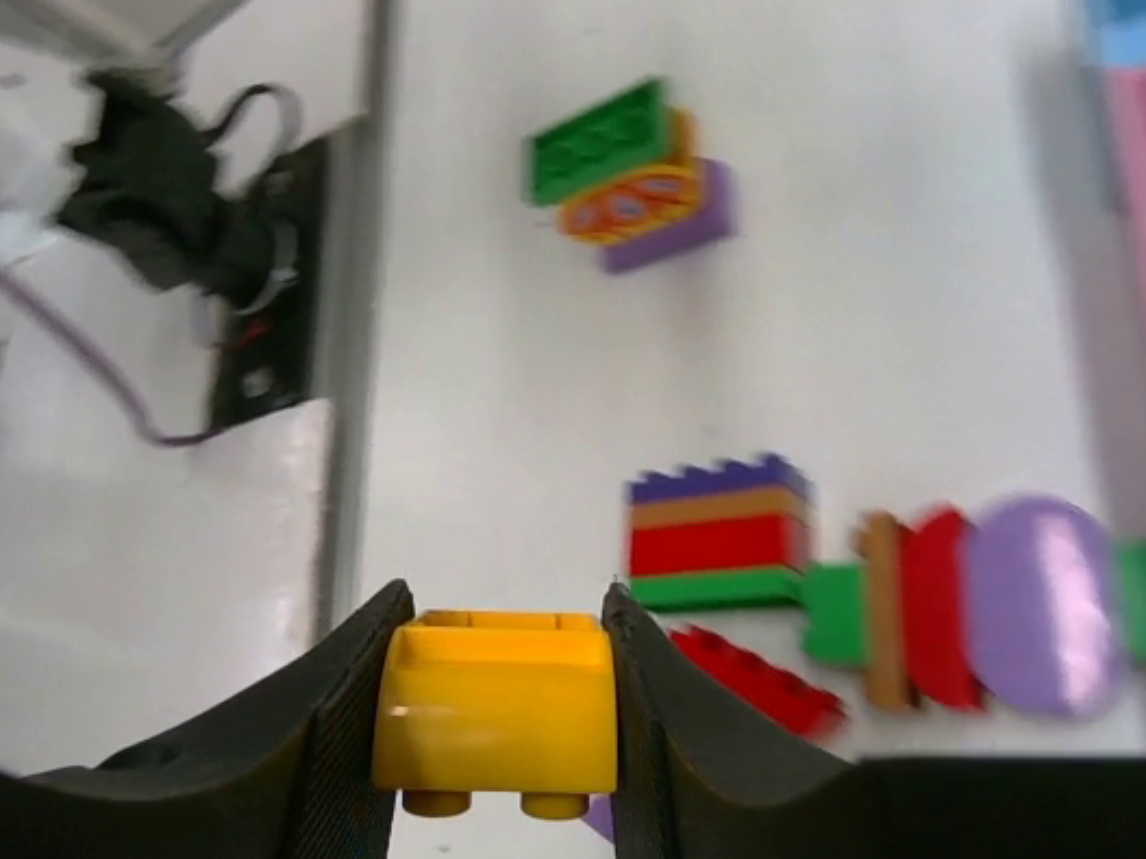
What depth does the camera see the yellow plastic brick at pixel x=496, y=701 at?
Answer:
Approximately 0.109m
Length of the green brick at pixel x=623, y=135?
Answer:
Approximately 0.064m
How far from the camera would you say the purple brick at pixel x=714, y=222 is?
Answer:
Approximately 0.367m
